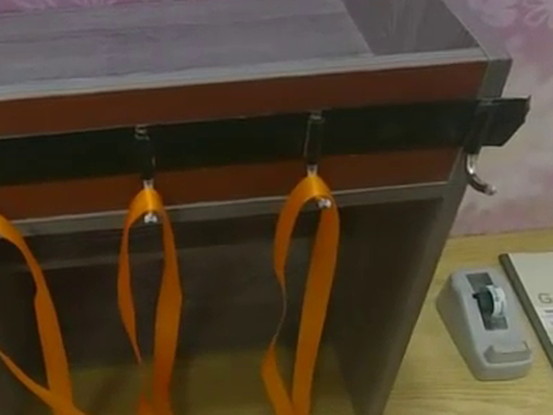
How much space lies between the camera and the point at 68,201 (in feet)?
1.224

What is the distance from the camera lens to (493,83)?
1.062ft

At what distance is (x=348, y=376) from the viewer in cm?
61.5

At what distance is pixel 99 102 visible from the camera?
0.959 ft

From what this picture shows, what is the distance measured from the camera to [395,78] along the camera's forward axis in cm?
31.6

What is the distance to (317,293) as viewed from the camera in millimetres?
406

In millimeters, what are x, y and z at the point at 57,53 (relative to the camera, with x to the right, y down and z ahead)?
(-150, -116, 470)

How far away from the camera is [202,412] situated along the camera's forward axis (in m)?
0.601

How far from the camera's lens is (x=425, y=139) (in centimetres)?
34.5

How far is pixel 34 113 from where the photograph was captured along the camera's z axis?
0.290 m
